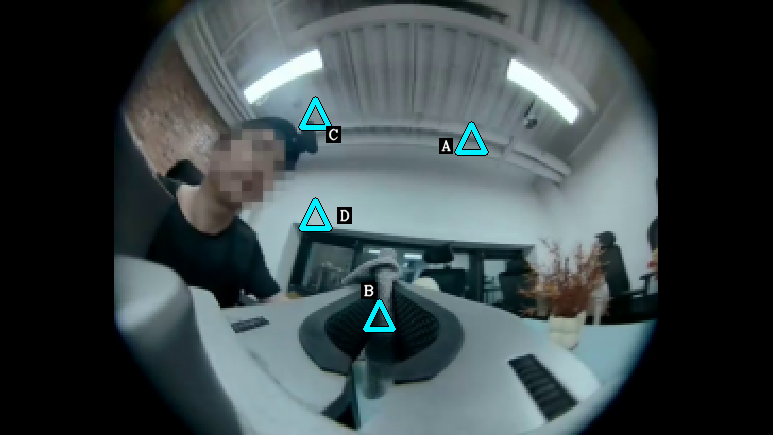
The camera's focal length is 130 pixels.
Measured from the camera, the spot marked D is 6.2 feet away.
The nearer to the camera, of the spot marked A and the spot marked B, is the spot marked B.
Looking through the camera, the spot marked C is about 5.4 feet away.
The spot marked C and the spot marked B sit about 8.9 feet from each other.
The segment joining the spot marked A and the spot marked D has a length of 8.8 feet.
